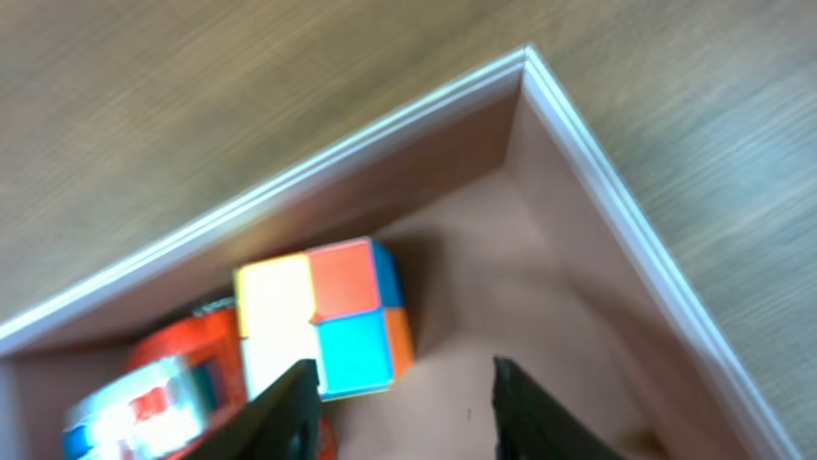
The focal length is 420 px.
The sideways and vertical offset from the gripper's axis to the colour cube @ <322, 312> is 31 mm to the left and 21 mm down.
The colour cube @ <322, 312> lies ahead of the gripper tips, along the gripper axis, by 53 mm.
